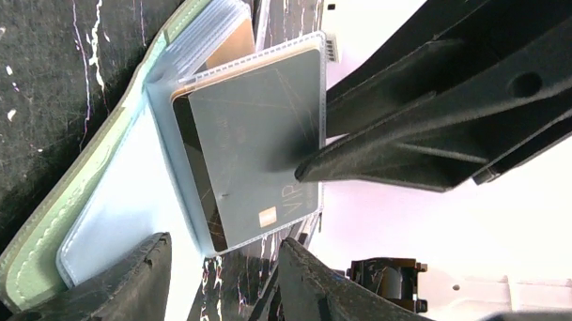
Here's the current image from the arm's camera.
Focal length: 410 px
Q: How much reach is still needed along the approach axis to get level with the dark grey card?
A: 0.027 metres ahead.
Q: Need the left-right offset of the green cover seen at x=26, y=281 wrt the fingertips.
A: Should be 0.041 metres left.
Q: How far sideways must you move the gripper to be aligned with the dark grey card?
A: 0.009 metres right, more or less.
